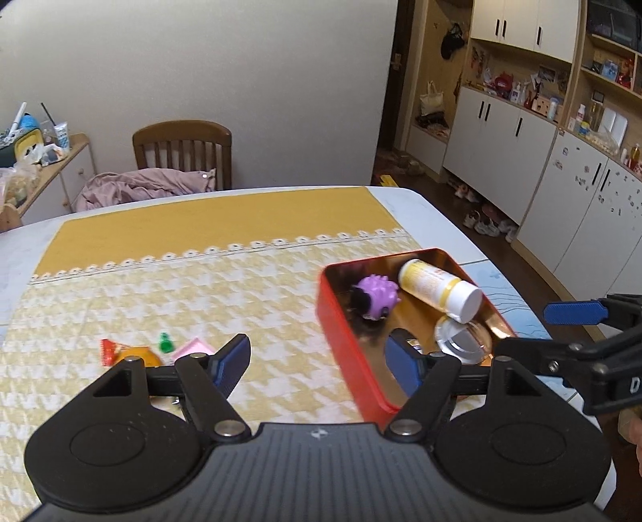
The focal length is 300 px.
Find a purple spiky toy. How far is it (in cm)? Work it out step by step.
Pixel: (373, 298)
Edges: (360, 314), (388, 279)
Size in pixels = sqrt((388 - 360)**2 + (314 - 279)**2) = 45 px
Actual size ~ 5.1 cm
Depth = focal length * actual size / size in pixels = 300 * 5.1 / 45 = 34.0 cm
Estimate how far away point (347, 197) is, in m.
0.59
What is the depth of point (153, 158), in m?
1.03
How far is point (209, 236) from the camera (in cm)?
46.1
